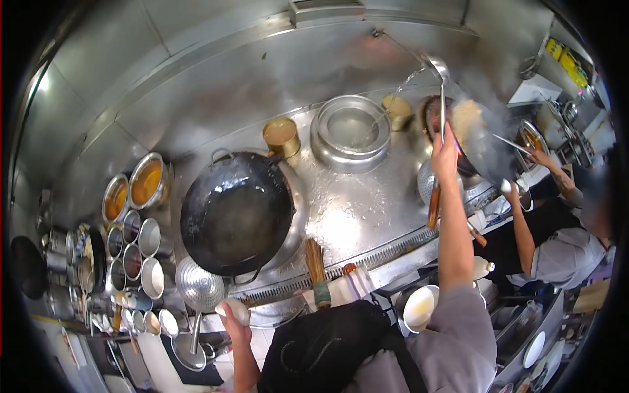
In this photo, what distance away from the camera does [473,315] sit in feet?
0.60

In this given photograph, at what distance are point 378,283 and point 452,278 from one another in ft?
1.29

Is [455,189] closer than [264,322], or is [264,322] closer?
[455,189]

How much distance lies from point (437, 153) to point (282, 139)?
601 mm

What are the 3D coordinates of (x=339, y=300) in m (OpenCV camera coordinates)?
(0.088, 0.372, 0.639)

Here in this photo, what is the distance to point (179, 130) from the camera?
33.00 inches

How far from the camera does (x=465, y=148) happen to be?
2.273 feet

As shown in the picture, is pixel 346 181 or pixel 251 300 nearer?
pixel 251 300

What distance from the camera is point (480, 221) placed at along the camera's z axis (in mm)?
689

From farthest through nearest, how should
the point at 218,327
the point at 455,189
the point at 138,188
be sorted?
the point at 138,188 → the point at 218,327 → the point at 455,189

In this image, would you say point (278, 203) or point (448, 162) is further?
point (278, 203)

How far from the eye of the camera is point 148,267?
61.7 centimetres

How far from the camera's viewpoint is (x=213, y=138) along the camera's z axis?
3.008 feet

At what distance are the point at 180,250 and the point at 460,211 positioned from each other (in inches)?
43.32

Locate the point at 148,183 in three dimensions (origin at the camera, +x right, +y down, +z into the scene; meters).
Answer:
(-0.887, -0.062, 0.808)

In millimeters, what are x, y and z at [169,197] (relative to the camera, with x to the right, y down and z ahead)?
(-734, 11, 832)

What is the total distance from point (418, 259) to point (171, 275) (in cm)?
105.7

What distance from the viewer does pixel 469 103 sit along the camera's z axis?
668mm

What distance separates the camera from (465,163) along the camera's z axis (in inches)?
24.42

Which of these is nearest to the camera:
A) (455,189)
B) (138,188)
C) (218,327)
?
(455,189)

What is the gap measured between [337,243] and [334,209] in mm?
141

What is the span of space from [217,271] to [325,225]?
17.86 inches

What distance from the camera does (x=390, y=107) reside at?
86.7 centimetres
